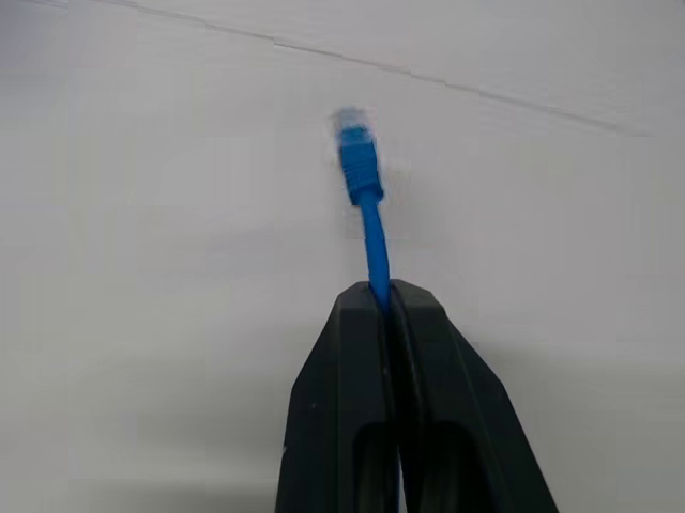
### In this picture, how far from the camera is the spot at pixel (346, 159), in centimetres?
It's about 10.8cm away.

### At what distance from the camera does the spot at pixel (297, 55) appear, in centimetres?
Roughly 18.4cm from the viewpoint.

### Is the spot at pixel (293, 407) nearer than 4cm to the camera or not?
no

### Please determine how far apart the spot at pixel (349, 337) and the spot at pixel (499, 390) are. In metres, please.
Somewhere around 0.024m.

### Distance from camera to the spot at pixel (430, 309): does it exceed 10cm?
no

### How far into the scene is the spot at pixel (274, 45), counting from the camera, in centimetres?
About 18.6cm.

